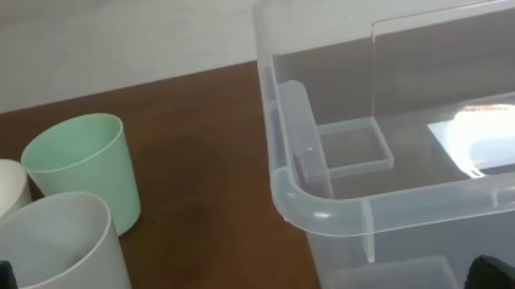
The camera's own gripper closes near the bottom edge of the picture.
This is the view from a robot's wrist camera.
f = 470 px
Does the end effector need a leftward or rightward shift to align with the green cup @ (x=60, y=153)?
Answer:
left
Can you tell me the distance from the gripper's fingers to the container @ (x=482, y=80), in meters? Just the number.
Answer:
0.394
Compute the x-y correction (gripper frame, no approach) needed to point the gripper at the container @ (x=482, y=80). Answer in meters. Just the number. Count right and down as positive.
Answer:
(0.213, 0.081)
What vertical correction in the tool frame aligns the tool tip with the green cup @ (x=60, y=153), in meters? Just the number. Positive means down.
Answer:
0.115
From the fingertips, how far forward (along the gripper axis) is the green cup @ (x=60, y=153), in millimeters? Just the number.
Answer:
250
